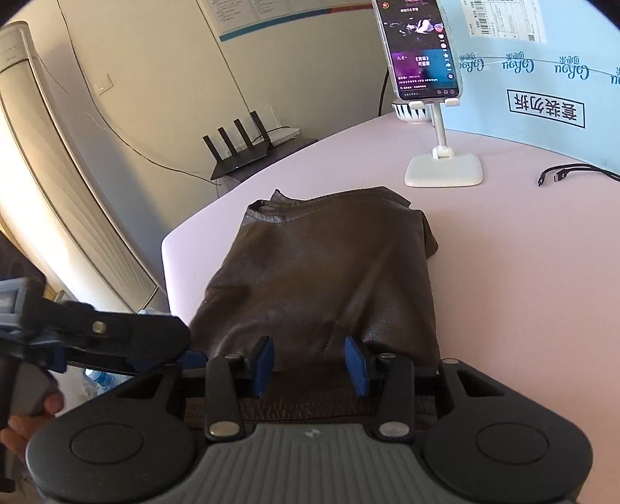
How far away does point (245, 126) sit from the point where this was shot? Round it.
Roughly 126 centimeters.
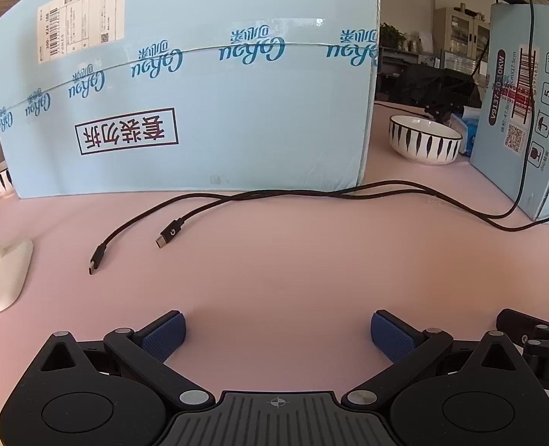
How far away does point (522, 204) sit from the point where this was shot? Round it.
Roughly 25 centimeters.
